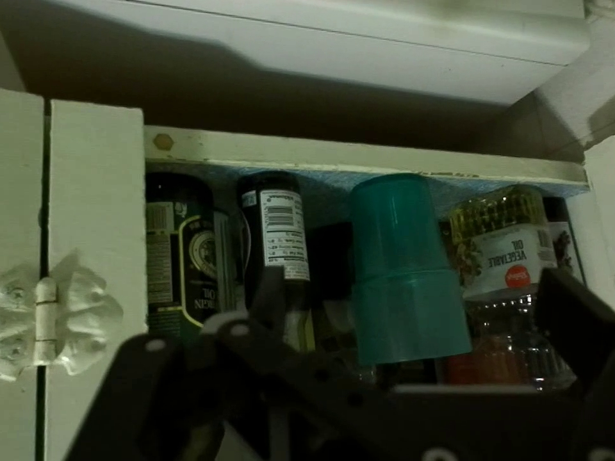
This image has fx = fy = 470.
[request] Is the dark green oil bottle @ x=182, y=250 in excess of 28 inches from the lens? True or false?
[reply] false
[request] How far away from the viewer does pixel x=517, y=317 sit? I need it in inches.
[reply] 16.8 inches
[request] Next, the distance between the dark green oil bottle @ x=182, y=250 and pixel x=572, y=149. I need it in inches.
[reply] 17.3 inches
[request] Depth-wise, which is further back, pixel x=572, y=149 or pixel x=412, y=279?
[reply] pixel x=572, y=149
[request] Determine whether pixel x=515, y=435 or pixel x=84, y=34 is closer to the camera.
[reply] pixel x=515, y=435
